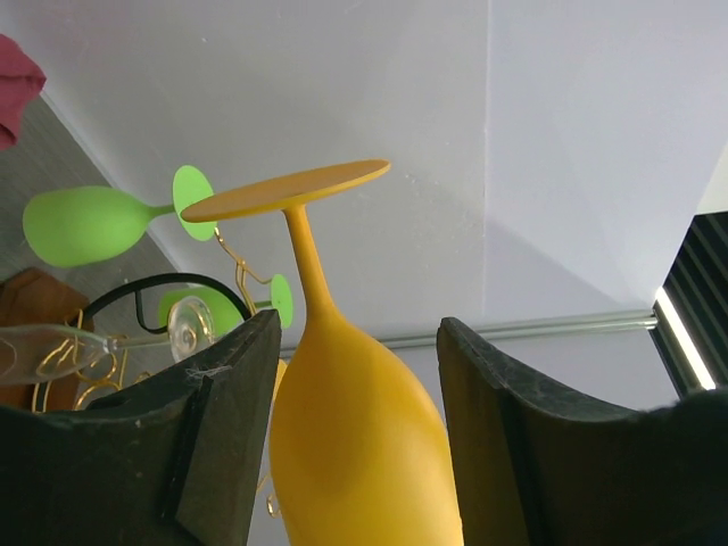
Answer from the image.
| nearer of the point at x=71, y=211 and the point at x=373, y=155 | The point at x=71, y=211 |
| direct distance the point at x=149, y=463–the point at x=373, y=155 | 25.7 inches |
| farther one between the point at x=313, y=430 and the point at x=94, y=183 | The point at x=94, y=183 |
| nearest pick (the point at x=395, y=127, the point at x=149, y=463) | The point at x=149, y=463 |
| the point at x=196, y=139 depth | 25.9 inches |
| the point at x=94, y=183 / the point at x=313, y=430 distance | 25.6 inches |
